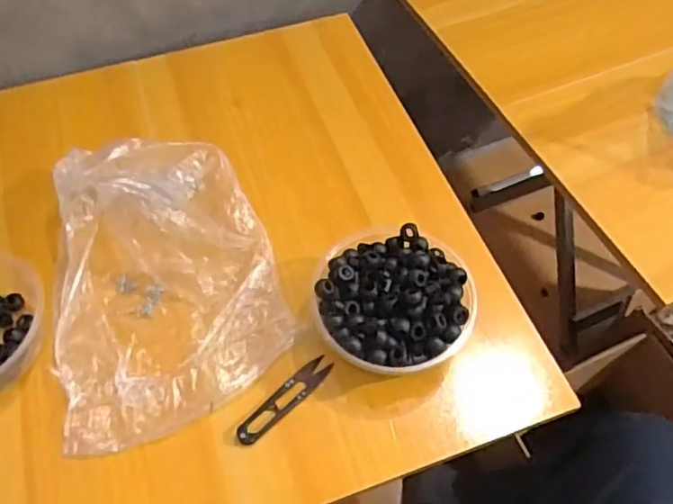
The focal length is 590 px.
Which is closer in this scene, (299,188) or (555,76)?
(299,188)

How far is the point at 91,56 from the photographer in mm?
791

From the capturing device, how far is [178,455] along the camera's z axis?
1.655 feet

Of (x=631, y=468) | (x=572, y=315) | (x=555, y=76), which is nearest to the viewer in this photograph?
(x=631, y=468)

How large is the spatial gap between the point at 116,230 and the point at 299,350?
220mm

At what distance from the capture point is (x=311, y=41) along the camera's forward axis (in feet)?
2.568

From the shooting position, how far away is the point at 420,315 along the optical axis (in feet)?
1.659

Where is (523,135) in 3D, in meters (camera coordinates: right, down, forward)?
(0.219, -0.137, 0.697)

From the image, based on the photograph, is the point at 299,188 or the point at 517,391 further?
the point at 299,188

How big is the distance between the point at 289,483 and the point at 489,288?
0.262 meters

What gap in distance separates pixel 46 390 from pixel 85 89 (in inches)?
15.87

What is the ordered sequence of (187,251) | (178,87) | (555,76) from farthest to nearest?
(555,76)
(178,87)
(187,251)

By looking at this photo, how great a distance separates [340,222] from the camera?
2.080 ft

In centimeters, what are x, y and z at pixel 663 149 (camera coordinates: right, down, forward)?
(38.7, -12.1, 70.3)

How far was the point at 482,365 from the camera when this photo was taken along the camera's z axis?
0.542 m

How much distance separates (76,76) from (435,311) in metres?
0.579

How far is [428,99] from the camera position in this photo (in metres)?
1.110

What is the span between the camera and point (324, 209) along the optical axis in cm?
64.5

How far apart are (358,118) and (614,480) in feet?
1.496

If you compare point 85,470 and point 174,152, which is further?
point 174,152

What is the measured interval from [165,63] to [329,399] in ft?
1.662

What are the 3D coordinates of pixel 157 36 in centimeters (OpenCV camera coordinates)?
(-24.5, -29.4, 81.0)

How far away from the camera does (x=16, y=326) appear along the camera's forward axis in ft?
1.839
